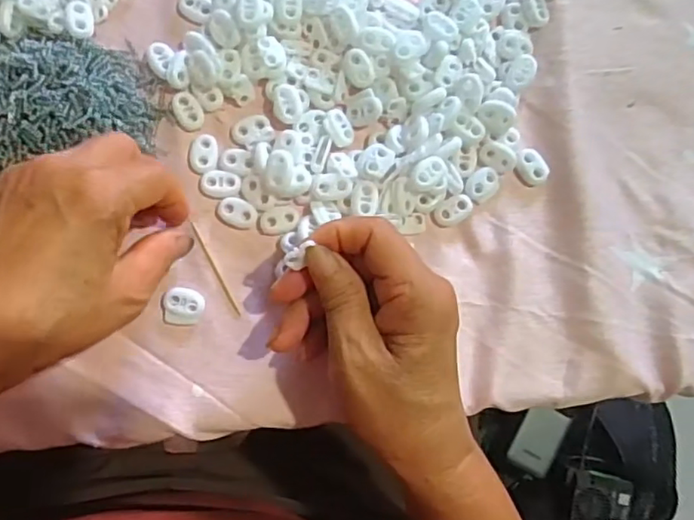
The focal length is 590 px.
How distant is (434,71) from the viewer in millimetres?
346

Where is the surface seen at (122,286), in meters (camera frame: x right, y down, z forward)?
(-0.100, 0.012, 0.260)

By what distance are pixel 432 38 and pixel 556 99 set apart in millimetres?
84

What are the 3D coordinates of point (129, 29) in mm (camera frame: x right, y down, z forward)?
(-128, -136, 343)

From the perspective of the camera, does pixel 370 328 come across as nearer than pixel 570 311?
Yes

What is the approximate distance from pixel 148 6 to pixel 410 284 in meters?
0.232

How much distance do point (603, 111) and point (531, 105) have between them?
44 millimetres

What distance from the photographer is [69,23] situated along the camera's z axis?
1.069 ft

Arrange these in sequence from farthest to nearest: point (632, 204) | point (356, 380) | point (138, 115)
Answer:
point (632, 204) > point (138, 115) > point (356, 380)

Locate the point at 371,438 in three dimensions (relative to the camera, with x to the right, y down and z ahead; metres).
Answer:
(0.011, 0.082, 0.273)

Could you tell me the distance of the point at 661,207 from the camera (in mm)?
362

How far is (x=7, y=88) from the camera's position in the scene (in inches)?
12.14

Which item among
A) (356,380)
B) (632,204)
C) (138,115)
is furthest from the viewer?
(632,204)

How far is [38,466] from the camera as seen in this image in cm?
40.1

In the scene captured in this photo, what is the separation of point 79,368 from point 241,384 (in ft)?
0.283

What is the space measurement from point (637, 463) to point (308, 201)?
529mm

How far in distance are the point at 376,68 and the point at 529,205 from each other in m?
0.120

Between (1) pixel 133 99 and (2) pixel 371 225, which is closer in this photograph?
(2) pixel 371 225

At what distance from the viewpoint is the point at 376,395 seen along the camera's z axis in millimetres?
266

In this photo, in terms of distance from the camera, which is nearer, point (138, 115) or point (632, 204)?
point (138, 115)

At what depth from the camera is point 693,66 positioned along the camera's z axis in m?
0.383

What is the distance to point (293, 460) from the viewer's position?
46.1 cm

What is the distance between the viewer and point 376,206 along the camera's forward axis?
1.095ft
